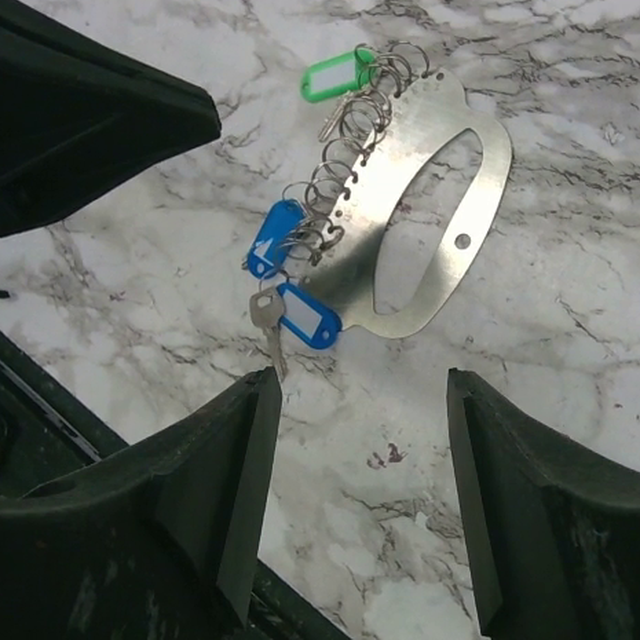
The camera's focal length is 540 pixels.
Prompt: What's the along-axis gap between the gripper tips and the green-tagged key at pixel (342,75) in inches? A rough figure will do. Format: JSON
Response: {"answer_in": 9}

Prompt: aim check on the green-tagged key at pixel (342,75), tolerance 0.4 in
Format: JSON
Response: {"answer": false}

Prompt: Is the blue-tagged key at pixel (308,317) sitting left or right of the fingertips? Format: JSON
Response: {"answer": "left"}

